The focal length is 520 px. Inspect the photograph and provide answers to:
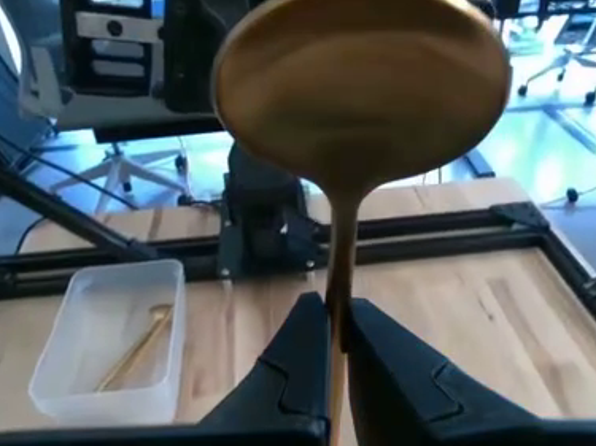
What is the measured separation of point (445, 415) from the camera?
0.197 feet

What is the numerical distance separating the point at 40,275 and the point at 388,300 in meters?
0.452

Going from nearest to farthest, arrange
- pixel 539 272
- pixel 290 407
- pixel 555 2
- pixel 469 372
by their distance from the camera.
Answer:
pixel 290 407, pixel 469 372, pixel 539 272, pixel 555 2

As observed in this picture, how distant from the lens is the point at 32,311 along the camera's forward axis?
636 mm

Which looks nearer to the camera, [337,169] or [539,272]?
[337,169]

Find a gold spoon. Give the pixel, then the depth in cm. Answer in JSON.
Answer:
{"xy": [361, 61], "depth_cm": 8.1}

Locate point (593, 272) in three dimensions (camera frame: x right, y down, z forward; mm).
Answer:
(355, 59, 612)

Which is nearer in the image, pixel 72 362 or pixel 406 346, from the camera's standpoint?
pixel 406 346

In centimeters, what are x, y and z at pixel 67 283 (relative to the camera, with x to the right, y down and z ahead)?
(-29.4, 7.7, 65.3)

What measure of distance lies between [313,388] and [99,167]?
251.4 centimetres

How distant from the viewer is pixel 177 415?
1.661ft

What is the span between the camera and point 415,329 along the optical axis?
0.581 meters

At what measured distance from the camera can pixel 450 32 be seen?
78 millimetres

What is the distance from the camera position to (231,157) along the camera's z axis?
23.56 inches

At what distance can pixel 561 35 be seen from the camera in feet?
10.268

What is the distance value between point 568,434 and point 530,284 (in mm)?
652

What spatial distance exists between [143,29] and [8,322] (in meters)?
0.544

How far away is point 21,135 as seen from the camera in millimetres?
2950
